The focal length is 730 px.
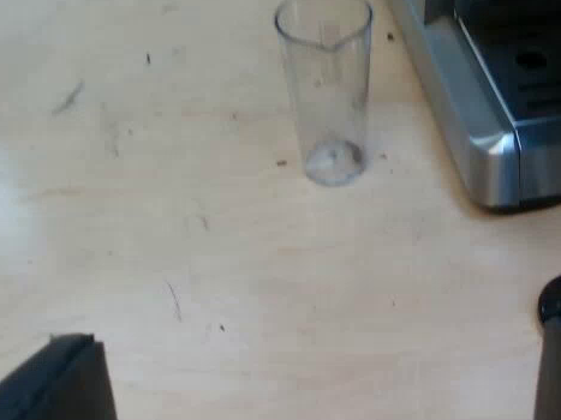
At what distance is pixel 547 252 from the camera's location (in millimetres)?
400

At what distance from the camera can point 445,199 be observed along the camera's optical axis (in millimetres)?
434

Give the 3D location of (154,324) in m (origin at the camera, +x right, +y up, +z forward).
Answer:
(-0.068, -0.062, 0.398)

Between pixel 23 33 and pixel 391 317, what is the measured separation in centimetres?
40.3

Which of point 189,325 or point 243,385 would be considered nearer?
point 243,385

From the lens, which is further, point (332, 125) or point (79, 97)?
point (79, 97)

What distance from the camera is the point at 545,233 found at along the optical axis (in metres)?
0.409

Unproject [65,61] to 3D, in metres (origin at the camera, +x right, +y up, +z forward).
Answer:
(-0.166, 0.115, 0.574)

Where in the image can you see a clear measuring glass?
[327, 84]

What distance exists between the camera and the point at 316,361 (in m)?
0.371

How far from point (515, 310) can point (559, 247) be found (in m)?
0.051

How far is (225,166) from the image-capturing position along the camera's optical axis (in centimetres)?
47.6

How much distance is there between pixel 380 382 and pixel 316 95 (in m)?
0.155

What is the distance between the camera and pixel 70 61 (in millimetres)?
574

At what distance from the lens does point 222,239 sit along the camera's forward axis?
0.434 m

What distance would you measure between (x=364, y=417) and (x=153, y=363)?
0.114m

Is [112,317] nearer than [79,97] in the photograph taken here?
Yes

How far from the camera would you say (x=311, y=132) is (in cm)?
42.3
